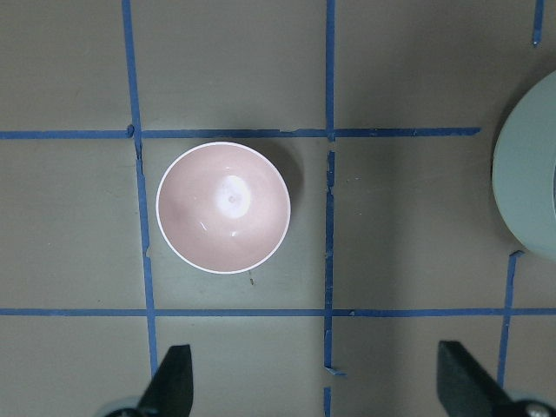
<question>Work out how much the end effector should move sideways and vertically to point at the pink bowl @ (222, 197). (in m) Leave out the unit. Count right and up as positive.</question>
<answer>(-0.088, 0.034)</answer>
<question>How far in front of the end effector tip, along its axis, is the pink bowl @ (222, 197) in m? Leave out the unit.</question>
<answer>0.352</answer>
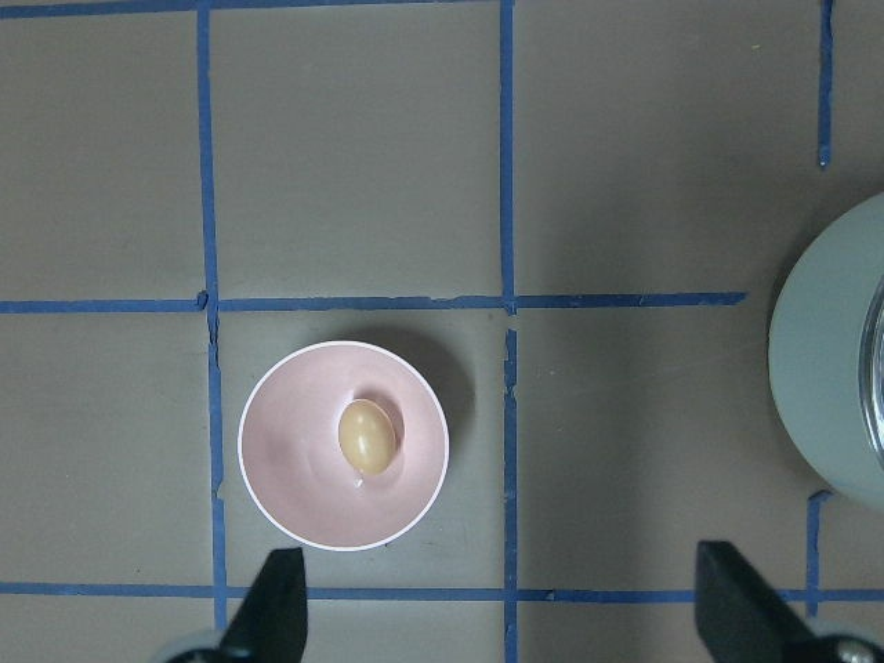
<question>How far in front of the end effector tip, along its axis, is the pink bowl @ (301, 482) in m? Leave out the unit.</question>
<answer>0.320</answer>
